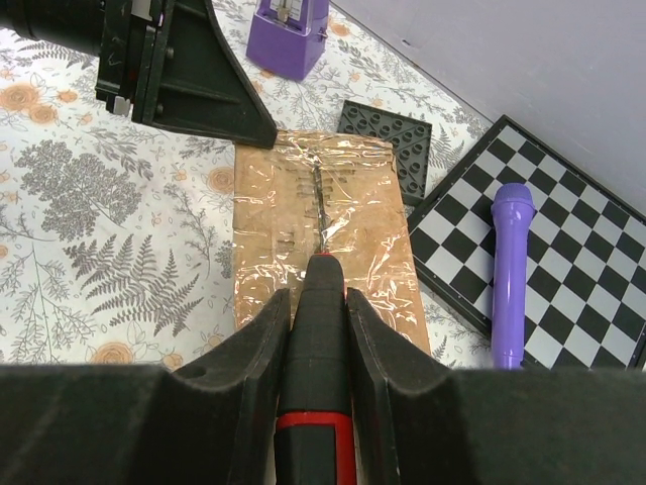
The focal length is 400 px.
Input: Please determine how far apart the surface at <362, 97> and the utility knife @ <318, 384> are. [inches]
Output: 21.9 in
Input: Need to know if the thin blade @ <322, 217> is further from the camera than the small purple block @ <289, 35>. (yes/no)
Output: No
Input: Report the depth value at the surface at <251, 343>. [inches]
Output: 3.6 in
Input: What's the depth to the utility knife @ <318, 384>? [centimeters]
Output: 10.1 cm
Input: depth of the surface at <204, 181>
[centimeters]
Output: 48.4 cm
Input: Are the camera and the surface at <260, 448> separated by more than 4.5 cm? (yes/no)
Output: Yes
